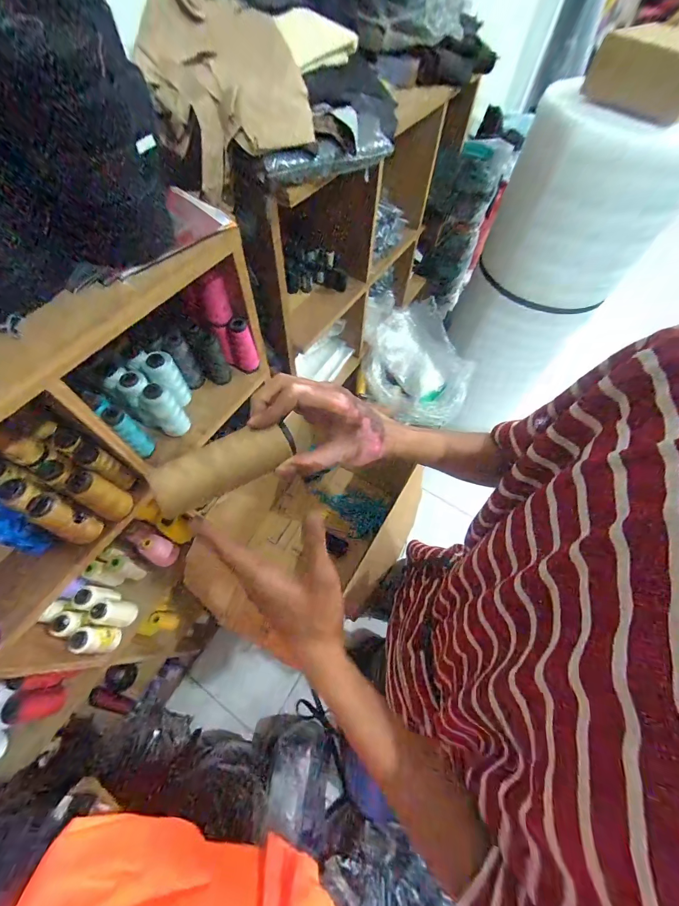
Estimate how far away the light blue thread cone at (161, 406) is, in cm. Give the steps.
Edges: (144, 388), (184, 434)
Real span ≈ 11.1 cm
Apparent span = sqrt((184 - 144)^2 + (434 - 388)^2) = 61 px
Focal length ≈ 330 px
Depth = focal length * real span / apparent span = 330 * 11.1 / 61 = 60.0 cm
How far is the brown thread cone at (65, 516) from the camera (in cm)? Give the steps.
Edges: (30, 501), (97, 539)
Real span ≈ 11.5 cm
Apparent span = sqrt((97 - 30)^2 + (539 - 501)^2) = 77 px
Depth = focal length * real span / apparent span = 330 * 11.5 / 77 = 49.3 cm
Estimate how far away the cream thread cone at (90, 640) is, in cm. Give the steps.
Edges: (66, 640), (121, 640)
Real span ≈ 11.6 cm
Apparent span = 121 - 66 = 55 px
Depth = focal length * real span / apparent span = 330 * 11.6 / 55 = 69.6 cm
